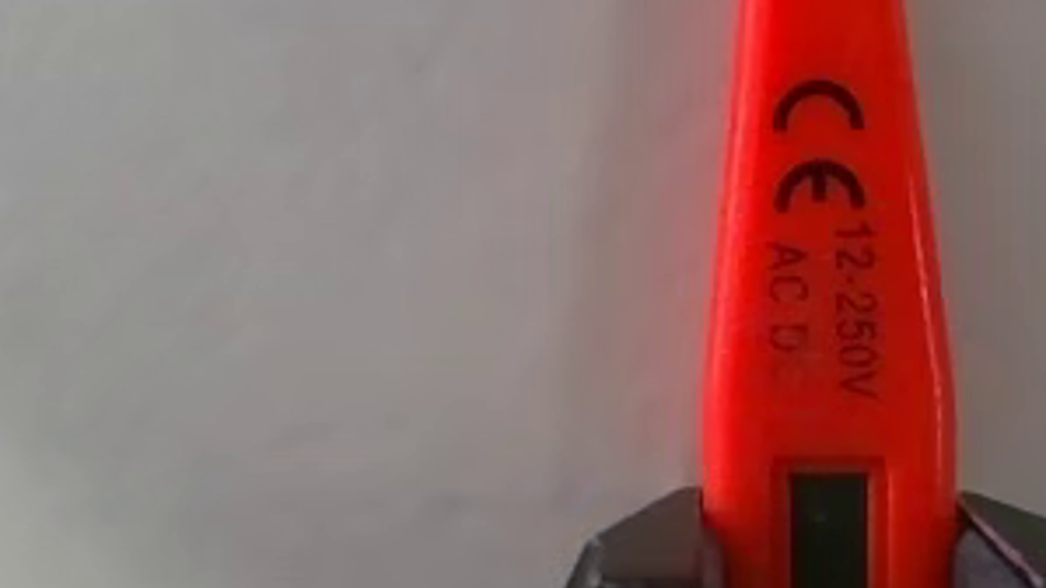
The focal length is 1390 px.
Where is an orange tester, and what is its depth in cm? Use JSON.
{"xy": [830, 467], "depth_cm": 9.0}
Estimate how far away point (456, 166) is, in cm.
9.7
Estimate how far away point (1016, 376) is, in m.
0.100
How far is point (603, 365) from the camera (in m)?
0.101
